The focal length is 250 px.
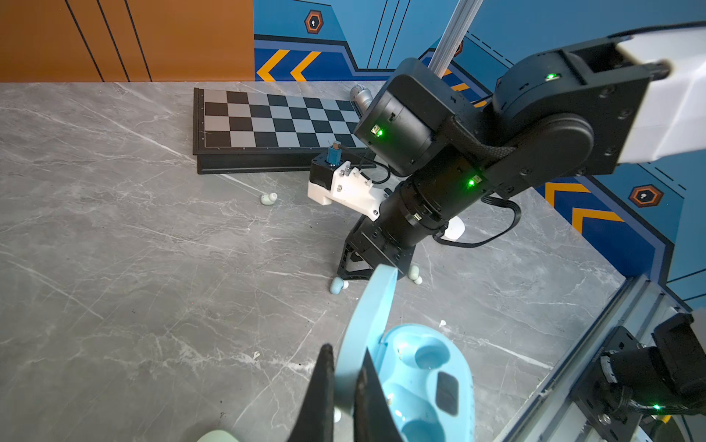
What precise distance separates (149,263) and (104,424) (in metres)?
0.14

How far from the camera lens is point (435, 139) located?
0.19m

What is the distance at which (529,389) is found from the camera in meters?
0.33

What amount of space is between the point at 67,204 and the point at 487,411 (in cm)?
57.0

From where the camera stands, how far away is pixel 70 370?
227 millimetres

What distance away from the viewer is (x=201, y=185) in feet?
1.22

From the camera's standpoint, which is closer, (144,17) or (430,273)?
(430,273)

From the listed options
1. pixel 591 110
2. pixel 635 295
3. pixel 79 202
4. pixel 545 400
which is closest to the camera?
pixel 591 110

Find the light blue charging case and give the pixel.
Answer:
(424, 367)

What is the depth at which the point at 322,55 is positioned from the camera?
626 millimetres

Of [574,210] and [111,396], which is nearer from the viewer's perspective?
[111,396]

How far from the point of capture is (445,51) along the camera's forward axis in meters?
0.78

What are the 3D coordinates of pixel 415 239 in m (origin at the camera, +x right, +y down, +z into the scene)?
(0.074, 0.022, 0.255)

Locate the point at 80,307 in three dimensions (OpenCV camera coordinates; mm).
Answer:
(-271, 88, 254)

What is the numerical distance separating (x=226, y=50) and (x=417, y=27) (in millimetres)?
519

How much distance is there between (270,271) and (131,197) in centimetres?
21.0

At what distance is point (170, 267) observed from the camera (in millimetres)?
297

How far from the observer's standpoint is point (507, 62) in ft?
2.19
